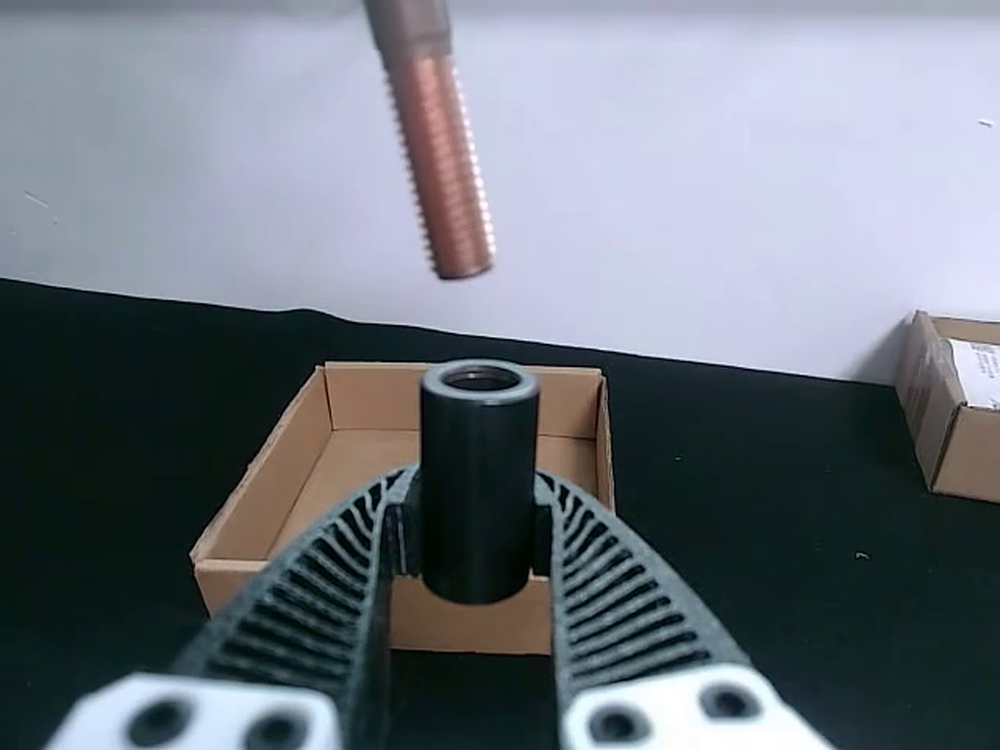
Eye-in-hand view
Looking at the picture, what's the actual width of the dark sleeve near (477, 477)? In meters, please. 0.018m
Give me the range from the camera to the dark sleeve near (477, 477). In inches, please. 4.4in
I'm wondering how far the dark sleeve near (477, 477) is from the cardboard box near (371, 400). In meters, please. 0.282m
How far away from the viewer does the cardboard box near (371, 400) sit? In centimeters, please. 38.6cm
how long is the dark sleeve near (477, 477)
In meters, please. 0.041m
